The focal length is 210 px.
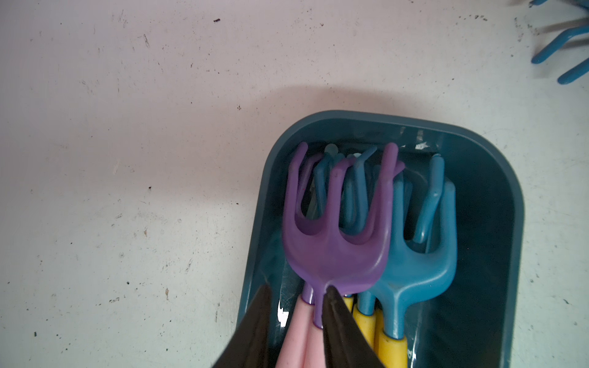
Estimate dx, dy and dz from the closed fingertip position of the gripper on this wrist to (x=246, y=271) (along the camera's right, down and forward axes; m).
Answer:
(-0.033, 0.007, 0.043)

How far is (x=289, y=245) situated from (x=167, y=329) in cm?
17.1

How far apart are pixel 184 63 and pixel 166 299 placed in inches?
9.20

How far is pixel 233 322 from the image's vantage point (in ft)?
0.662

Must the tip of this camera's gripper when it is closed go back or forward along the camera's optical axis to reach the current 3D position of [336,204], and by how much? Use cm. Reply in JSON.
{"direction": "forward", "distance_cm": 4.2}

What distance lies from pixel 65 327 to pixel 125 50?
0.952 feet

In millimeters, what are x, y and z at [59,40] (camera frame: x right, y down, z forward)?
(-279, -155, 243)

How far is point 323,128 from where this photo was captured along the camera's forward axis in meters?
0.152

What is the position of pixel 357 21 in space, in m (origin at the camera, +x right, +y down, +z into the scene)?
(0.063, -0.151, 0.207)

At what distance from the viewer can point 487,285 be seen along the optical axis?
0.444 feet

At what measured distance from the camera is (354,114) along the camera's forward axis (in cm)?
13.7

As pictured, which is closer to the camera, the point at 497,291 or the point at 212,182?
the point at 497,291

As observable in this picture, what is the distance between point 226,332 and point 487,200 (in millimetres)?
243

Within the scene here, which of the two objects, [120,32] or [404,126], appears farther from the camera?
[120,32]

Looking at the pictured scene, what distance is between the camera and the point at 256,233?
0.455 ft

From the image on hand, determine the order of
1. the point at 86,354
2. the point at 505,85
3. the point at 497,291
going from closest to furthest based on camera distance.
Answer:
the point at 497,291 < the point at 505,85 < the point at 86,354

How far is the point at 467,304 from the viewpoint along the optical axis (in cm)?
14.8

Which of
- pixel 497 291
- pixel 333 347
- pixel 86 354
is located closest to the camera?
pixel 333 347

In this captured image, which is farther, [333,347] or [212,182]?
[212,182]

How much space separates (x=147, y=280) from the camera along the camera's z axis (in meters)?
0.213

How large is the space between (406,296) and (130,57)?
34.3 cm

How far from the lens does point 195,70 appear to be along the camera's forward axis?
0.730 ft

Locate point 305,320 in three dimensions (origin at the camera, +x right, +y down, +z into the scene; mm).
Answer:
(7, 93, 146)

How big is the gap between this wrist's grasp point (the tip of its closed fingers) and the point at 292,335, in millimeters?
76

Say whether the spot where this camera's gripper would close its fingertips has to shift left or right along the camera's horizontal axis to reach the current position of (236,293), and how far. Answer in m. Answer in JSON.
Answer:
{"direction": "left", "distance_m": 0.058}

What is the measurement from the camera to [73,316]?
21.9cm

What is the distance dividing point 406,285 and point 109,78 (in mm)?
348
